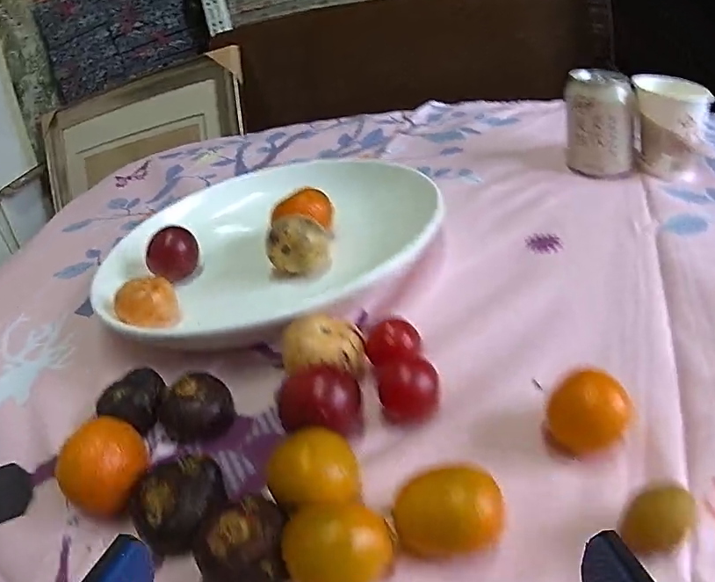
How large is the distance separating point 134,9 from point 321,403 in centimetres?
150.5

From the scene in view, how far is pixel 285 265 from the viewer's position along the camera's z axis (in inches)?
13.84

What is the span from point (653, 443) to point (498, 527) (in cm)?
9.0

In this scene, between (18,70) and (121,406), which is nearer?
(121,406)

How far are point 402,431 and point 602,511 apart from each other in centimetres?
9.7

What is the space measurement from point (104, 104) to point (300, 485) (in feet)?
4.78

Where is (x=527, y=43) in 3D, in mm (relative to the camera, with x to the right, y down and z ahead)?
(365, -563, 1077)

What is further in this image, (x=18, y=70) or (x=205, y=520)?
(x=18, y=70)

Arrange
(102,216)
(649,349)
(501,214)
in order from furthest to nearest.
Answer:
(102,216) → (501,214) → (649,349)

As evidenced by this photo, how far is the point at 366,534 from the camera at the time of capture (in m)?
0.17

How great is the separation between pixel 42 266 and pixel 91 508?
38.1cm

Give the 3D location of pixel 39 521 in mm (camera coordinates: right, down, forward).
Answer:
(-168, 112, 228)

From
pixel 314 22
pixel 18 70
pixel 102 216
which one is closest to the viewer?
pixel 102 216

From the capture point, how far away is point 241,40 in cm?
122.4

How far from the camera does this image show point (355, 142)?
0.60 meters

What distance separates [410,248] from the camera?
307mm

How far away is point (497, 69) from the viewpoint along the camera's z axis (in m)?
1.12

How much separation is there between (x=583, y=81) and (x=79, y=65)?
1.52 m

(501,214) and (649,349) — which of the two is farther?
(501,214)

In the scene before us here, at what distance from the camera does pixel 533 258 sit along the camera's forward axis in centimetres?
34.7

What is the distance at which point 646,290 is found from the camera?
29.6 centimetres

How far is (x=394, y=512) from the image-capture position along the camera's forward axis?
0.18m

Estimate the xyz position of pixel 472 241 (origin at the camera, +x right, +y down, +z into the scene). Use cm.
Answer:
(8.1, -3.7, 37.9)
